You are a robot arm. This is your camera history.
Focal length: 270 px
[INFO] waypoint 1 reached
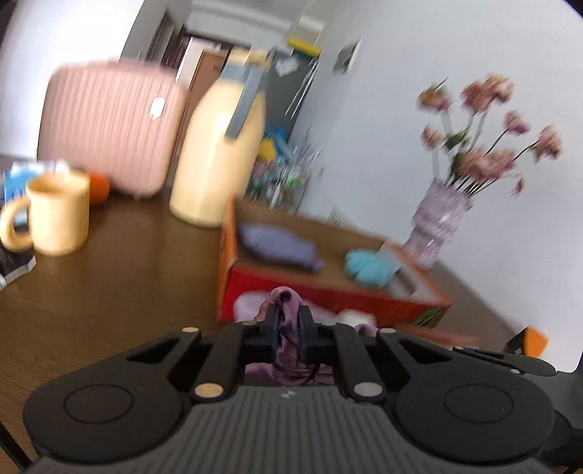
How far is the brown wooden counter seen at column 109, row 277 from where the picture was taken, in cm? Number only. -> 26.5
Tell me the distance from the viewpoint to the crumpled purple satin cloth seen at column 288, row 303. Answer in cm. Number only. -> 13.1
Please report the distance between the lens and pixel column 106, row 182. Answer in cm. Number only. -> 38.5
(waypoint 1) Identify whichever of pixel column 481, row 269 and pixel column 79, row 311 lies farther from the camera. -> pixel column 481, row 269
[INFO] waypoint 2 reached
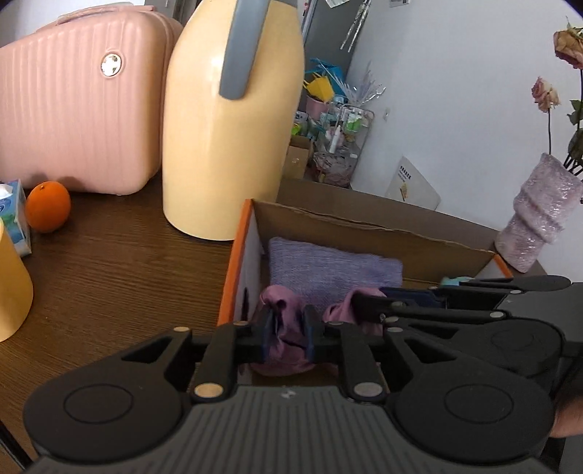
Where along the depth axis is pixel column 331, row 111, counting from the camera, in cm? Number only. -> 193.1
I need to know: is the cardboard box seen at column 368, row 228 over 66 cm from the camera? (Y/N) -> N
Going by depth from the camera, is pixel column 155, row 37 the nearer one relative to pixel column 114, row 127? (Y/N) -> Y
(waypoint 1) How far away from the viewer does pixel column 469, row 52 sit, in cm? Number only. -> 77.5
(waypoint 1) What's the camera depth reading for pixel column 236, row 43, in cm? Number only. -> 355.6
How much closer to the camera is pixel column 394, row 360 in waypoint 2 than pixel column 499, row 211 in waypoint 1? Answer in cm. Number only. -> 59.8
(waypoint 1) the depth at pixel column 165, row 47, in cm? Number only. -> 285.0
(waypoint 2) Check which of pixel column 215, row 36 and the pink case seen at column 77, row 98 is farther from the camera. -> pink case seen at column 77, row 98
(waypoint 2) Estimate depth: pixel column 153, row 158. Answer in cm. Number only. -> 28.5
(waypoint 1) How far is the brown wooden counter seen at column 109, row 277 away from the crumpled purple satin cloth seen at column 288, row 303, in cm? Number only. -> 24.8
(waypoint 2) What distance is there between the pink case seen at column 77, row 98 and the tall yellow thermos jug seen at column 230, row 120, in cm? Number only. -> 19.5
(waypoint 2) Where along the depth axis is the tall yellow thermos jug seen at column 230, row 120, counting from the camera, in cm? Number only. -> 21.0
